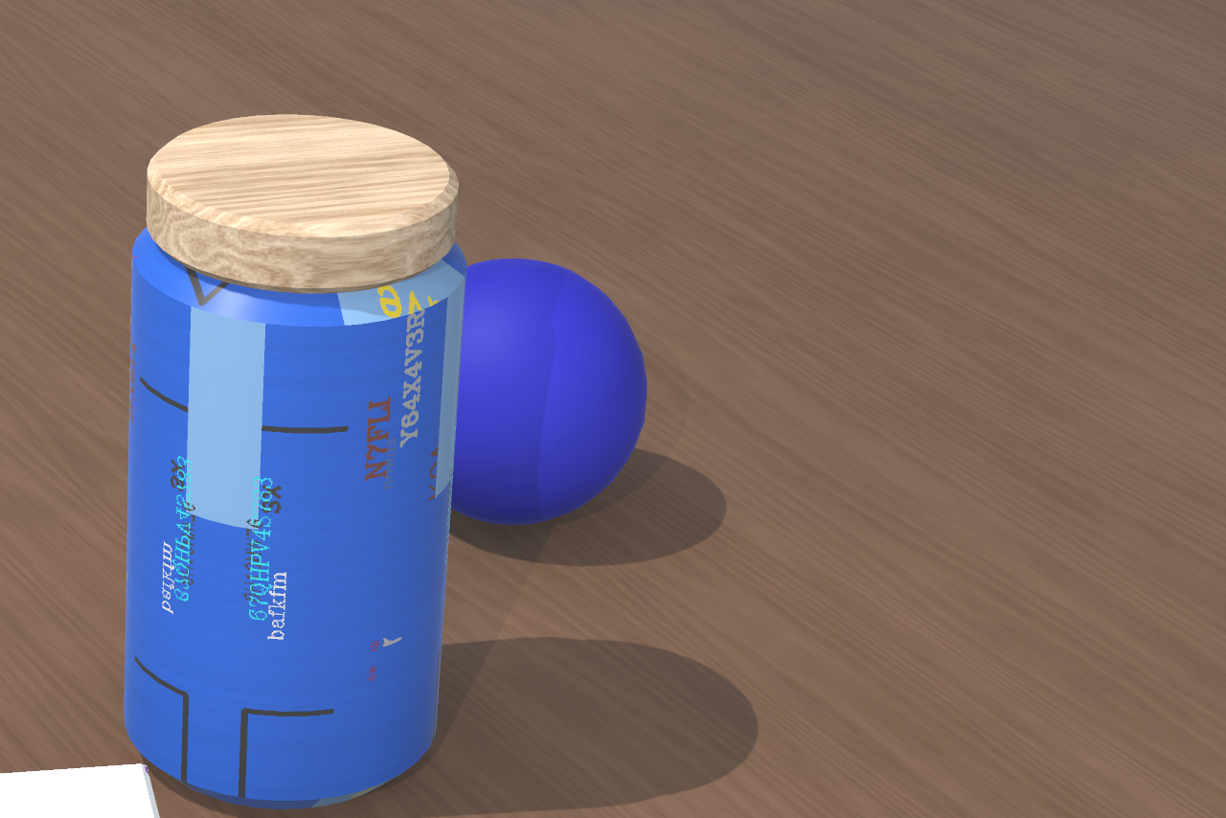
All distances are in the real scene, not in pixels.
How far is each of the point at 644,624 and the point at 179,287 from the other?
18.0 cm

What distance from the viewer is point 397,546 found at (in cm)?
68.0

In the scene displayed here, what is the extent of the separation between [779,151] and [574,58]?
0.333ft

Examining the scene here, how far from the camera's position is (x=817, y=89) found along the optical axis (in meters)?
1.137

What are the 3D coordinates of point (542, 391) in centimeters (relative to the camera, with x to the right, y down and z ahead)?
(-1.7, -0.4, 79.0)

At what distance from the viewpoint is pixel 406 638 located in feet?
2.275

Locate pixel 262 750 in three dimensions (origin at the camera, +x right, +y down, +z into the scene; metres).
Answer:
(-0.074, 0.072, 0.690)

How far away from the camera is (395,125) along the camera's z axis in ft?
3.521

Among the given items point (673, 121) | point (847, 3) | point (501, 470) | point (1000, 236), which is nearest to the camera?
point (501, 470)

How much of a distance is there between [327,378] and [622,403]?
161 millimetres

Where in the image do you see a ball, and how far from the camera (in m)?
(541, 393), 0.790 m

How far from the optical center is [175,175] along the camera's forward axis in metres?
0.660

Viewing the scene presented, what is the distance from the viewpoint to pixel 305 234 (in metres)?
0.642

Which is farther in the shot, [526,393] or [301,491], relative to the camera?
[526,393]

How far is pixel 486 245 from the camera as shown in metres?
0.990

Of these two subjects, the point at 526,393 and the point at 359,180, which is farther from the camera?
the point at 526,393

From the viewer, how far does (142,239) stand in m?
0.675

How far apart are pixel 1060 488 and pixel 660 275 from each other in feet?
0.531
